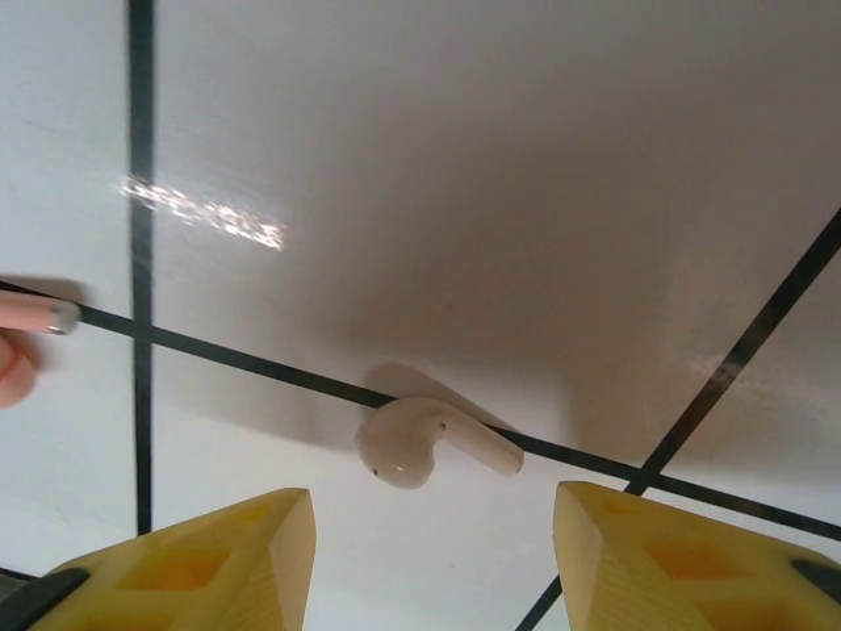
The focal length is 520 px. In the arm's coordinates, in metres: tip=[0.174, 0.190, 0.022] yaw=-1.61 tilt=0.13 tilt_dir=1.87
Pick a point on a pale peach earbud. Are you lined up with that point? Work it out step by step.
Pale peach earbud: at (427, 443)
Where the gripper would land: (438, 460)
Gap right in the picture ≈ -0.001 m
Gap up in the picture ≈ 0.011 m
Picture right, in the arm's axes = (cos(yaw), sin(yaw)) = (cos(-1.61), sin(-1.61)) = (-0.039, -0.999)
Picture up, in the arm's axes = (-sin(yaw), cos(yaw)) = (0.999, -0.039)
Move = gap right × picture right + gap up × picture up = -0.001 × (-0.039, -0.999) + 0.011 × (0.999, -0.039) = (0.011, 0.001) m
Target = tip + move = (0.174, 0.190) + (0.011, 0.001) = (0.185, 0.191) m
Distance to move = √(0.011² + 0.001²) = 0.011 m
Lined up (within 0.02 m)? 0.011 < 0.02, so yes
